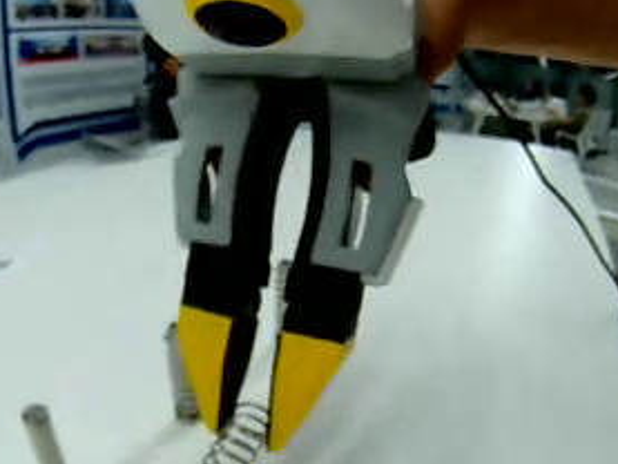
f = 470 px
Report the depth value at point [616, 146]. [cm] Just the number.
418.6
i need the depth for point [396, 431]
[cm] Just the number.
23.4
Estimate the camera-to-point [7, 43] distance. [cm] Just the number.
181.7
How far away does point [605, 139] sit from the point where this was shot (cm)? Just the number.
422.0
